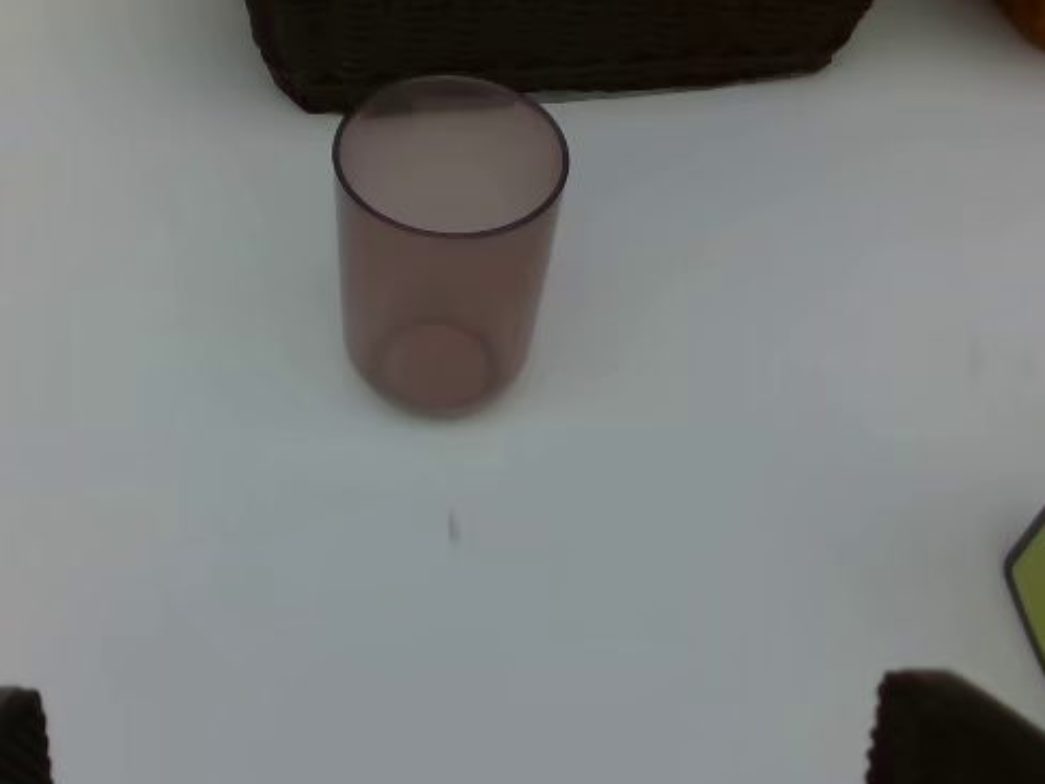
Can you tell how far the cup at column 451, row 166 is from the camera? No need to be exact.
40 cm.
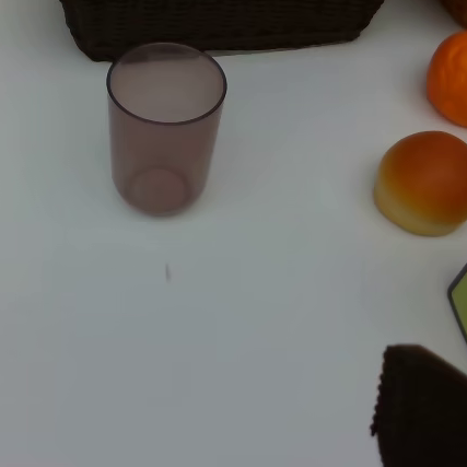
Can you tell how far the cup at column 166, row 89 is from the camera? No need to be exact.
40 cm.
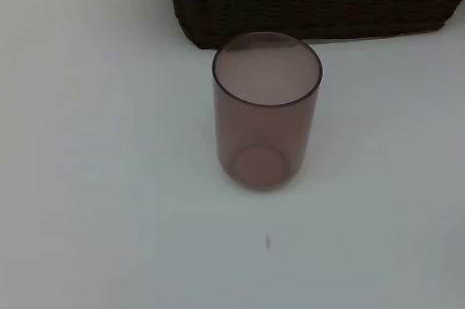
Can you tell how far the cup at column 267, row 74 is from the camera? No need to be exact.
40 cm.
